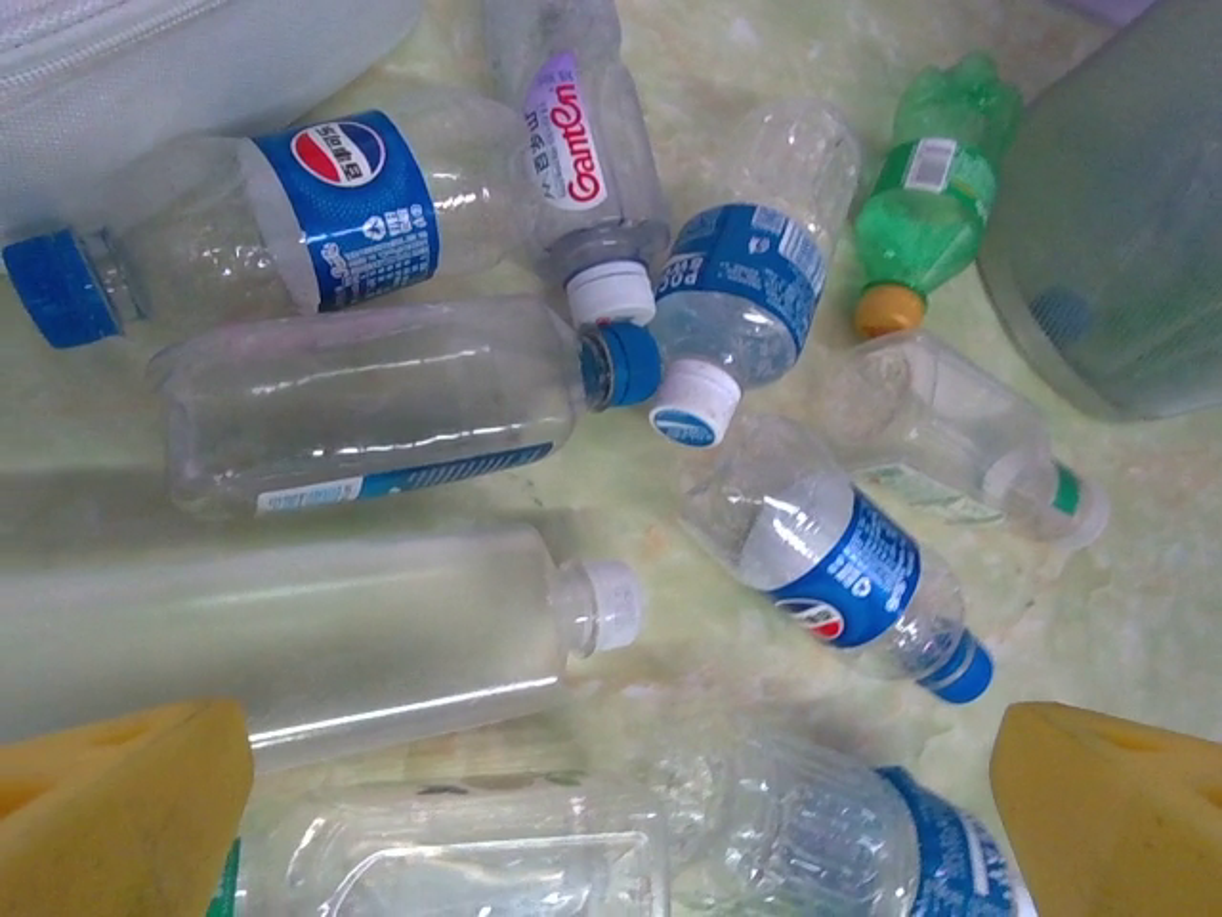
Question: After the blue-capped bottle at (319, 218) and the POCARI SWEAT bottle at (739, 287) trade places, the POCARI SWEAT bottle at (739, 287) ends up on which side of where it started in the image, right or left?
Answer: Left.

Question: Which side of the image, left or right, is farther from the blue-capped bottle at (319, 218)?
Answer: Right.

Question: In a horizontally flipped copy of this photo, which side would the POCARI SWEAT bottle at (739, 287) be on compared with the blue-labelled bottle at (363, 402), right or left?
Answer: Left.

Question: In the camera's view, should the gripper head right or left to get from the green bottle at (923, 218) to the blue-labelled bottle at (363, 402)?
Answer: Left.

